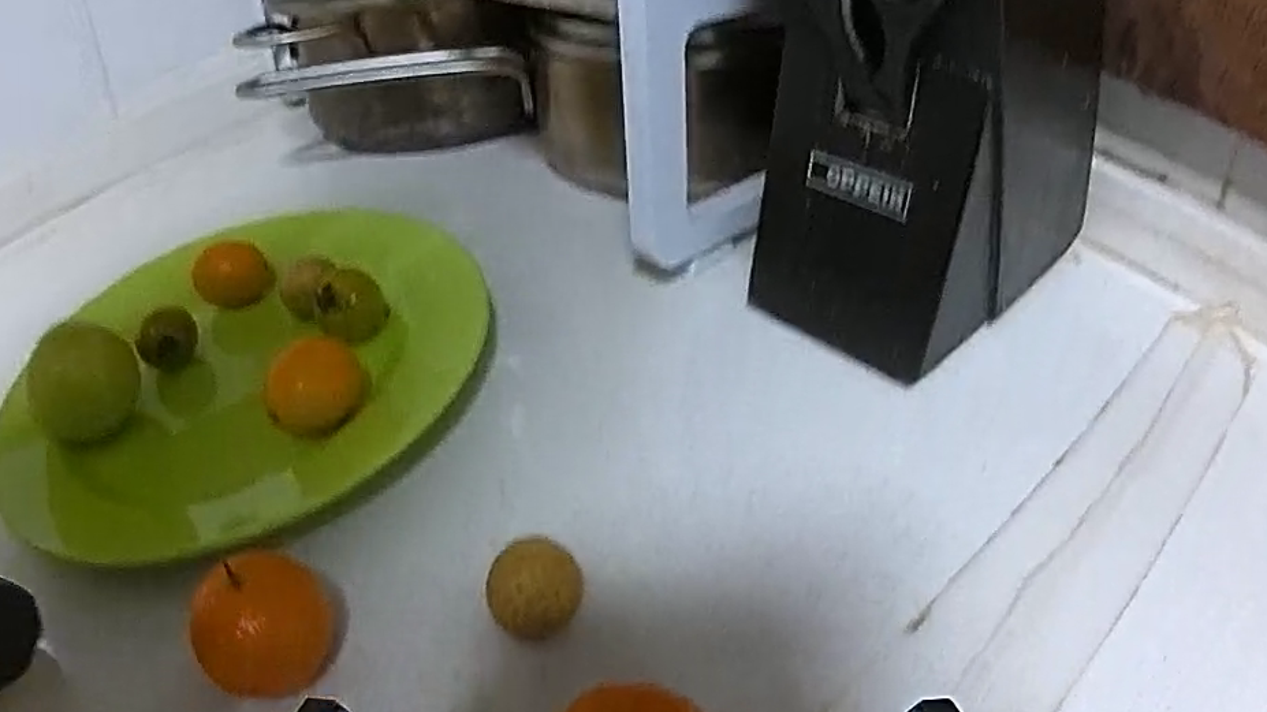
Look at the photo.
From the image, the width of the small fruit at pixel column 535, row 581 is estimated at 3cm.
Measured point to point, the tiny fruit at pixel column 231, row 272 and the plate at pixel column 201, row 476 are 11cm apart.
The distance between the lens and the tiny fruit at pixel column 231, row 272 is 34cm.
